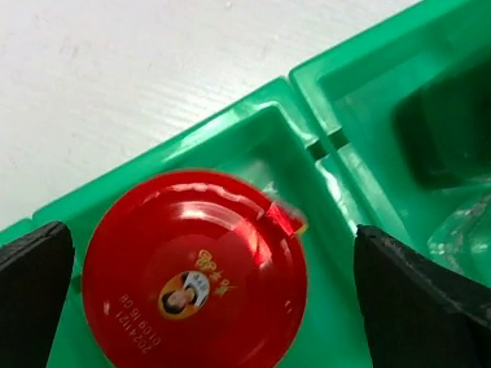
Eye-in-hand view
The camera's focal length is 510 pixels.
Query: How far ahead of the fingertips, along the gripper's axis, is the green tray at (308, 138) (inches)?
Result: 2.5 in
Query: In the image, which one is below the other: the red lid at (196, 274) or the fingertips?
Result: the red lid at (196, 274)
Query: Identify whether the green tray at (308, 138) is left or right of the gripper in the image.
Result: right
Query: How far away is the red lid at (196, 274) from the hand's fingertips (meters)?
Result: 0.012 m
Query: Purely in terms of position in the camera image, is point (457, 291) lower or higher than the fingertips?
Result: lower
